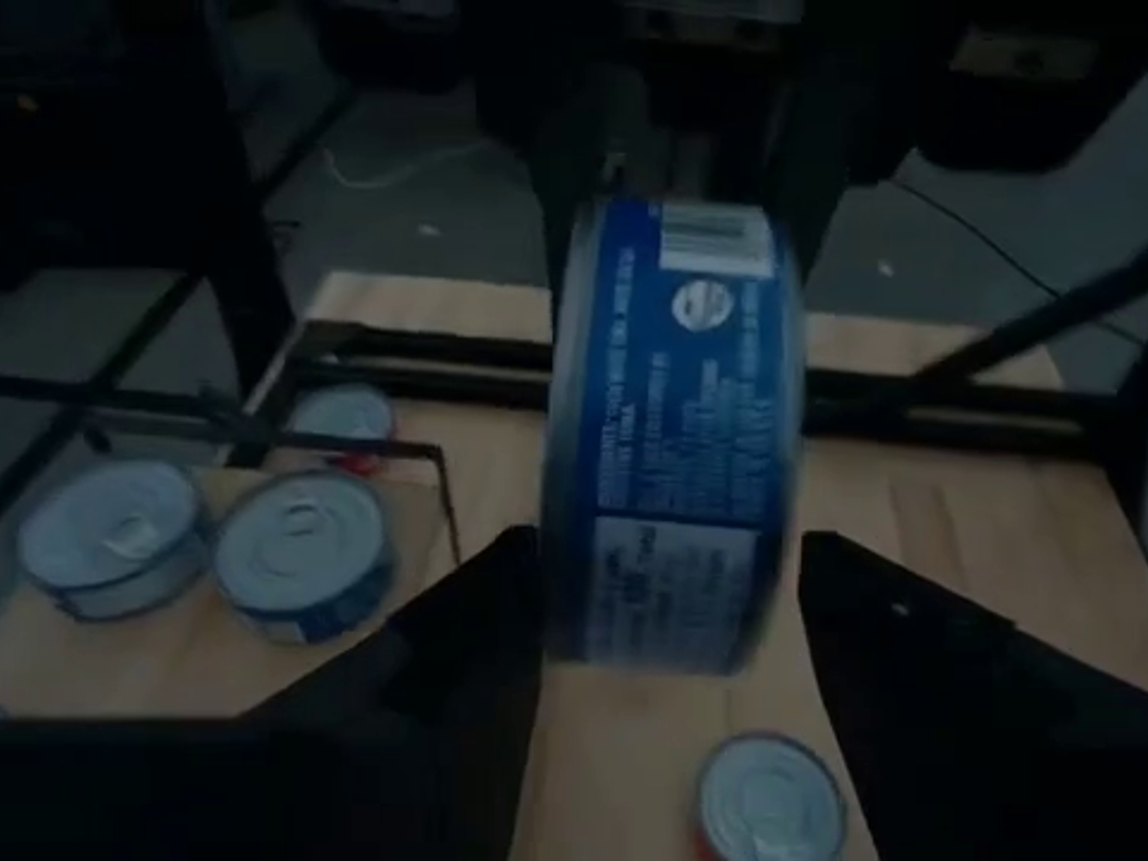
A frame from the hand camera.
> Please tell me how long the blue-labelled tin at x=682, y=355 is. Use centimetres. Answer in JSON.
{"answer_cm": 6.9}
> Do you know how wide the blue-labelled tin at x=682, y=355 is? Use centimetres. Answer in JSON.
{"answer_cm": 3.4}
> Distance of the blue-labelled tin at x=682, y=355 from the lens? Use centimetres. Answer in JSON.
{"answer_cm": 10.5}
